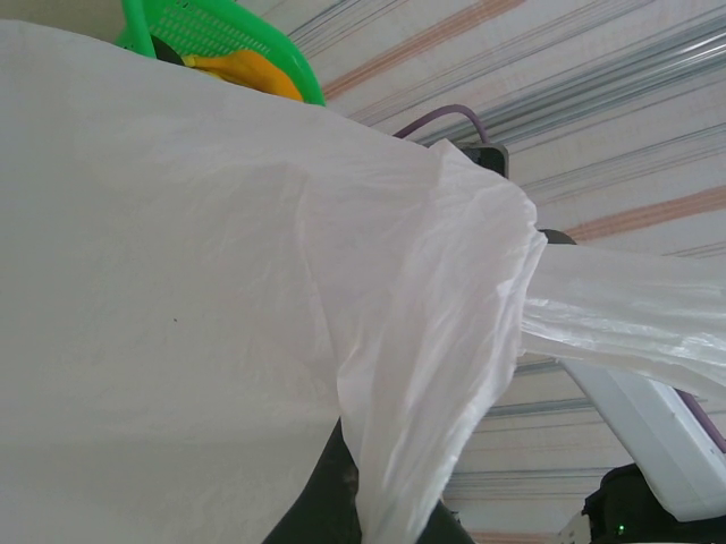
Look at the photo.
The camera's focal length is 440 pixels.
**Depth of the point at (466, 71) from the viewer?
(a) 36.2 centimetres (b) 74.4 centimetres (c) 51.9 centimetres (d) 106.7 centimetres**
(b) 74.4 centimetres

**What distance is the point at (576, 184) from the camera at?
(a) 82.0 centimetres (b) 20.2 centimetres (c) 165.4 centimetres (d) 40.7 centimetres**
(a) 82.0 centimetres

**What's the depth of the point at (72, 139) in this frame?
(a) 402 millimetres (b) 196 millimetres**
(b) 196 millimetres

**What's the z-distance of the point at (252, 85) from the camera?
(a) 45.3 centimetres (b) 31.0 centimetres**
(a) 45.3 centimetres

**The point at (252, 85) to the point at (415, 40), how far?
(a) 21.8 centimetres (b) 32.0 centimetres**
(b) 32.0 centimetres

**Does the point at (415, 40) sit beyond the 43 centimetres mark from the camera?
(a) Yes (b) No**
(a) Yes

